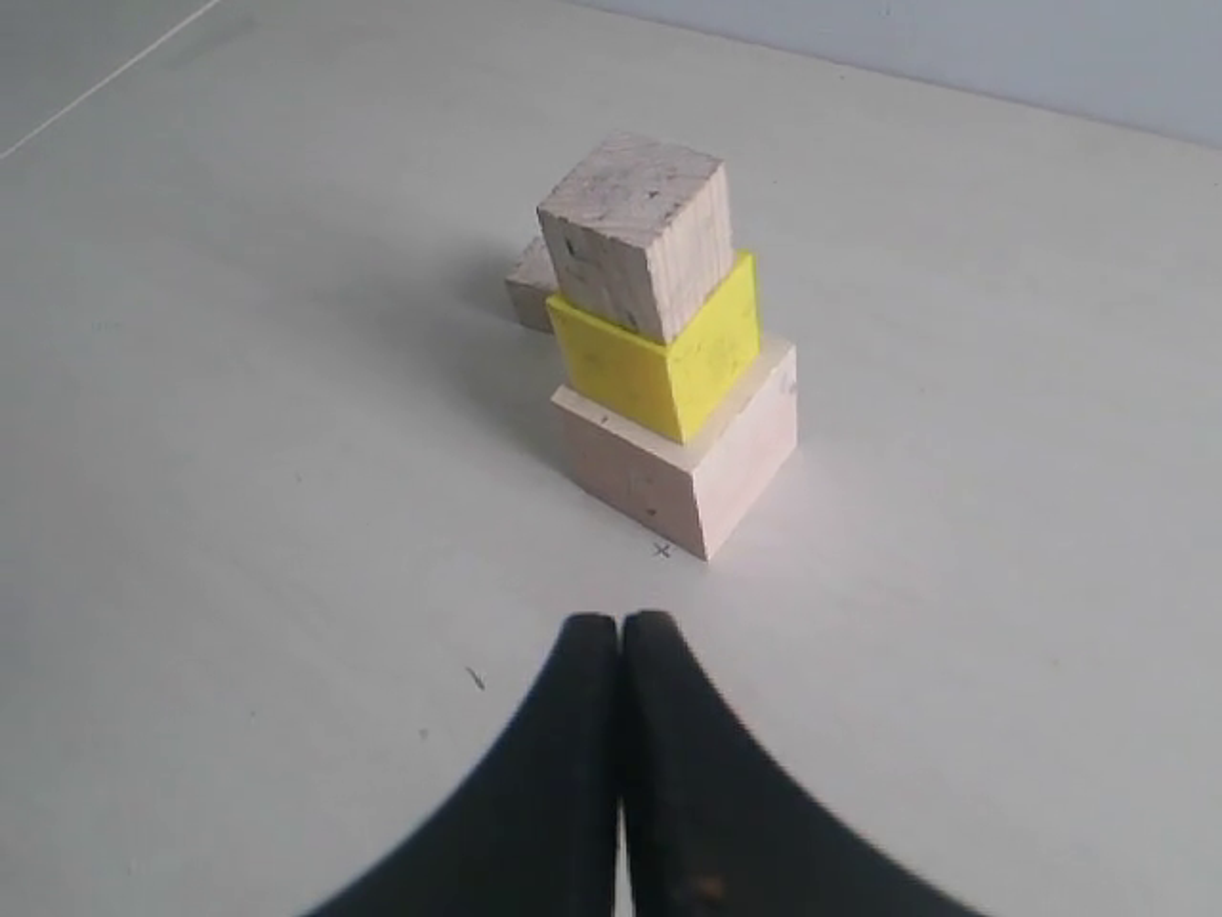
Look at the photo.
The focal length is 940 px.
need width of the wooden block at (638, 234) Just about 2.6 inches.
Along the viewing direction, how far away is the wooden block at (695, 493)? 15.9 inches or so.
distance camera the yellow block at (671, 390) The depth is 14.5 inches.
